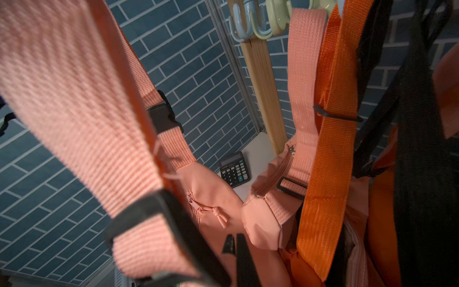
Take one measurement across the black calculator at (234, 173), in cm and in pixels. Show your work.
Physical span ≈ 13.9 cm
Edge pixels: (228, 156), (239, 185)
Span in the image = √((239 - 228)² + (185 - 156)²) = 31 px
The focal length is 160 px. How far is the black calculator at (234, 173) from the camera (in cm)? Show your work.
Depth = focal length × physical span / span in the image = 160 × 13.9 / 31 = 71.7 cm
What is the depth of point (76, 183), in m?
0.524
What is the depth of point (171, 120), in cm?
18.7
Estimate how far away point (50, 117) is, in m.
0.046
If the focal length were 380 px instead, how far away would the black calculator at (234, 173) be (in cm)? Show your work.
Depth = focal length × physical span / span in the image = 380 × 13.9 / 31 = 170.4 cm
